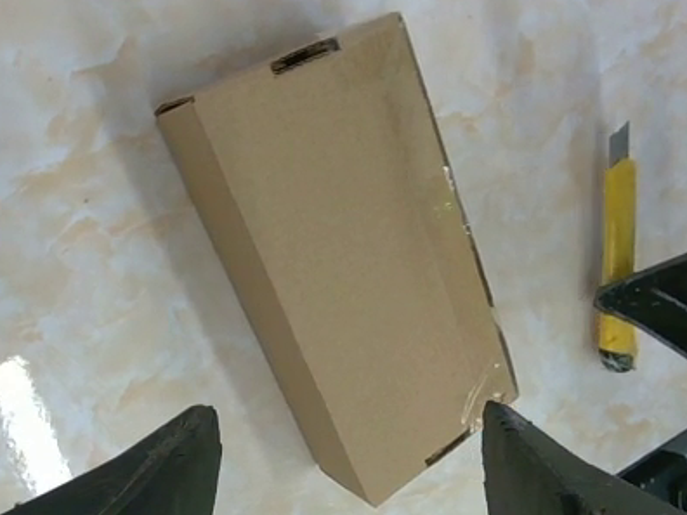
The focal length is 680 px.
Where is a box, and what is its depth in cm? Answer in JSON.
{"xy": [309, 156], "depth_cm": 24.8}
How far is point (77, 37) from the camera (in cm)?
25.0
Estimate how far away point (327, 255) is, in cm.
25.9
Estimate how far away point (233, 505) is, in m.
0.318
